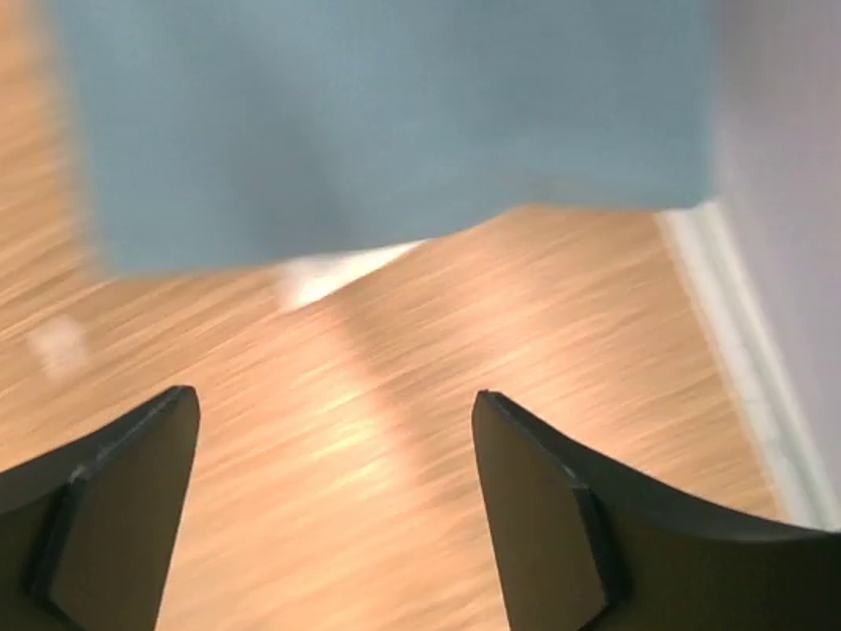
the teal shirt located at 373,93 forward separation from fingertips along the approach axis:
168 millimetres
the teal shirt located at 373,93 side-to-side offset from the gripper axis:
right by 16 millimetres
